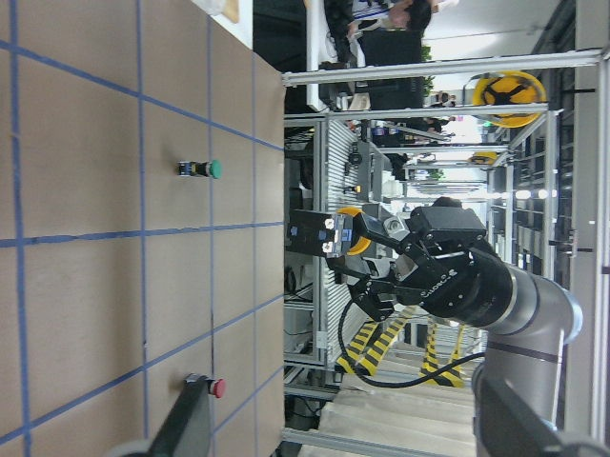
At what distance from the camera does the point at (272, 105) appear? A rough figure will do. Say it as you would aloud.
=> fifty-three inches
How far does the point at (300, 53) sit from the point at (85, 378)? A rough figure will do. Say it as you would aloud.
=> seventy-four inches
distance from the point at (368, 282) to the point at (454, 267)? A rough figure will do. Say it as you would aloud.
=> three inches
